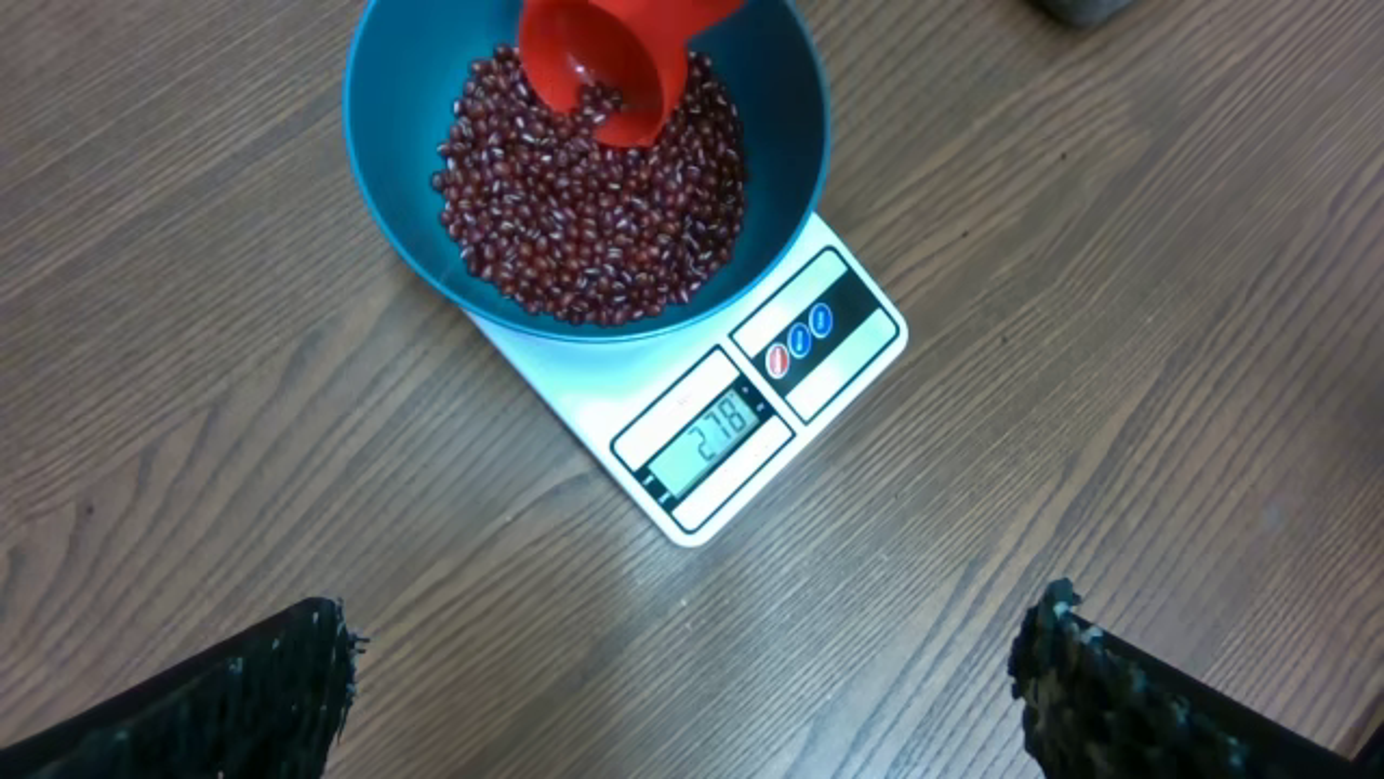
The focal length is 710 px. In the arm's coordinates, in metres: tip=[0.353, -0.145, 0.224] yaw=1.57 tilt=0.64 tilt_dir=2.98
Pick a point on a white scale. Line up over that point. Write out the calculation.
White scale: pixel (699, 403)
Going straight down, the gripper lands at: (632, 551)
Offset right in the picture ≈ 0.027 m
Offset up in the picture ≈ 0.066 m
Picture right, in the arm's axes = (cos(yaw), sin(yaw)) = (cos(1.57), sin(1.57)) = (0.001, 1.000)
Picture up, in the arm's axes = (-sin(yaw), cos(yaw)) = (-1.000, 0.001)
Move = offset right · picture right + offset up · picture up = 0.027 · (0.001, 1.000) + 0.066 · (-1.000, 0.001) = (-0.066, 0.027) m
Goal = tip + move = (0.353, -0.145) + (-0.066, 0.027) = (0.287, -0.118) m
Length of the move = √((-0.066)² + 0.027²) = 0.071 m
Lined up before moving (within 0.02 m)? 0.071 ≥ 0.02, so no
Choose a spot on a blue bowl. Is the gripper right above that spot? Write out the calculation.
Blue bowl: pixel (420, 35)
Going straight down, the gripper lands at: (632, 551)
Offset right in the picture ≈ -0.087 m
Offset up in the picture ≈ 0.192 m
Picture right, in the arm's axes = (cos(yaw), sin(yaw)) = (cos(1.57), sin(1.57)) = (0.001, 1.000)
Picture up, in the arm's axes = (-sin(yaw), cos(yaw)) = (-1.000, 0.001)
Move = offset right · picture right + offset up · picture up = -0.087 · (0.001, 1.000) + 0.192 · (-1.000, 0.001) = (-0.192, -0.087) m
Goal = tip + move = (0.353, -0.145) + (-0.192, -0.087) = (0.161, -0.232) m
Length of the move = √((-0.192)² + (-0.087)²) = 0.211 m
Lined up (within 0.02 m)? 0.211 ≥ 0.02, so no
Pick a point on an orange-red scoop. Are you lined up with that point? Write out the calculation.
Orange-red scoop: pixel (613, 42)
Going straight down, the gripper lands at: (632, 551)
Offset right in the picture ≈ -0.016 m
Offset up in the picture ≈ 0.197 m
Picture right, in the arm's axes = (cos(yaw), sin(yaw)) = (cos(1.57), sin(1.57)) = (0.001, 1.000)
Picture up, in the arm's axes = (-sin(yaw), cos(yaw)) = (-1.000, 0.001)
Move = offset right · picture right + offset up · picture up = -0.016 · (0.001, 1.000) + 0.197 · (-1.000, 0.001) = (-0.197, -0.016) m
Goal = tip + move = (0.353, -0.145) + (-0.197, -0.016) = (0.156, -0.161) m
Length of the move = √((-0.197)² + (-0.016)²) = 0.198 m
Lined up (within 0.02 m)? 0.198 ≥ 0.02, so no
